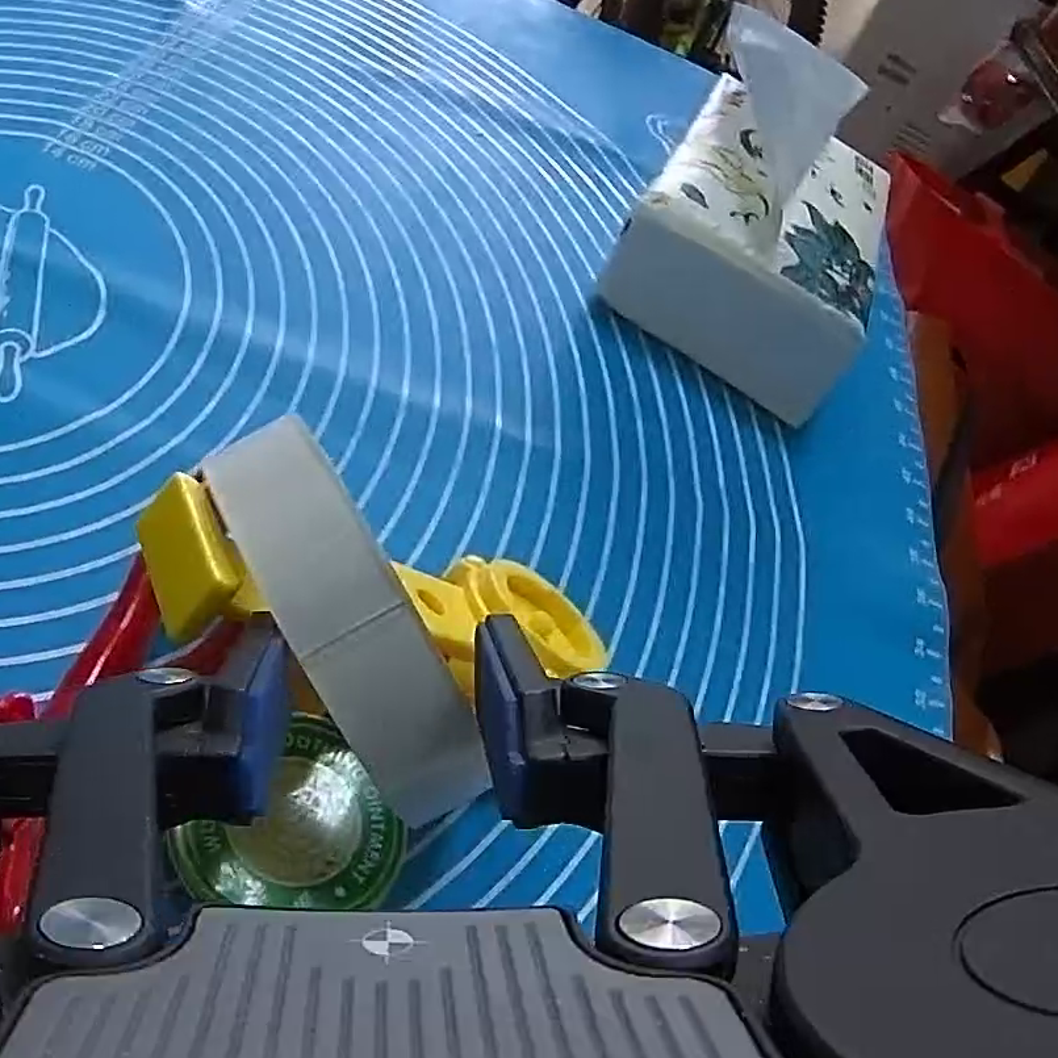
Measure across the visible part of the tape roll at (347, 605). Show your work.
Physical span ≈ 6.4 cm
Edge pixels: (241, 439), (460, 809)
Apparent span = √((460 − 241)² + (809 − 439)²) = 430 px
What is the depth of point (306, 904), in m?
0.175
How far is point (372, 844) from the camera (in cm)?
18.6
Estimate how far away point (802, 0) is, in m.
1.180
